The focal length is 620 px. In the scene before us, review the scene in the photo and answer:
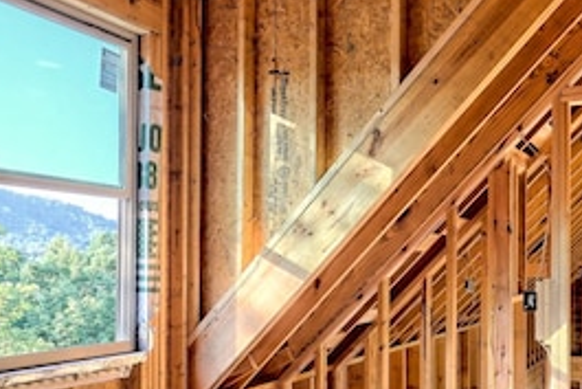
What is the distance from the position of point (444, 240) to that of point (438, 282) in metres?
0.56

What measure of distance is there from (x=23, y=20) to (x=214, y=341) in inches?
69.1

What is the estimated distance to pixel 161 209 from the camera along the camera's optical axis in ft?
11.1

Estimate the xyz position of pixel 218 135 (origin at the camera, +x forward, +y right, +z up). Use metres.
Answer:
(3.53, -0.38, 0.31)

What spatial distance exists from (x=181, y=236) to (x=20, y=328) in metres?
0.94

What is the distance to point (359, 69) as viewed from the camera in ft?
10.1

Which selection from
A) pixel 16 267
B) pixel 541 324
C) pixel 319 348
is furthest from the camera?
pixel 319 348

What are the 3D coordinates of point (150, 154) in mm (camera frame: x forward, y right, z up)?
(3334, -708, 184)

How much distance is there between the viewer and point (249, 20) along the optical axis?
11.2 feet

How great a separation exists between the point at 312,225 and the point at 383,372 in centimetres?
134

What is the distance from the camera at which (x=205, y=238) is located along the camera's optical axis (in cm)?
352

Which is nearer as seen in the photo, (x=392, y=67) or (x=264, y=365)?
(x=392, y=67)

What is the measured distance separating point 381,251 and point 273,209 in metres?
0.84

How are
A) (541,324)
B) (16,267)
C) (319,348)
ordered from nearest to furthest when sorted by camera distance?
(16,267) < (541,324) < (319,348)

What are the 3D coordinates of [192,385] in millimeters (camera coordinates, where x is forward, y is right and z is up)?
(3426, -541, -1081)

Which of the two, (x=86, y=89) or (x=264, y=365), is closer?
(x=86, y=89)

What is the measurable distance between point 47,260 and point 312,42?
1613mm

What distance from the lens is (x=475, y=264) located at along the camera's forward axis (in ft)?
16.0

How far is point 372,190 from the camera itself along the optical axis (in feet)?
9.29

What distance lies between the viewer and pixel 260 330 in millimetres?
3185

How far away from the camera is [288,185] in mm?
3245

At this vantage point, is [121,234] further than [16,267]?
Yes

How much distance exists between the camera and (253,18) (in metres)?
3.43
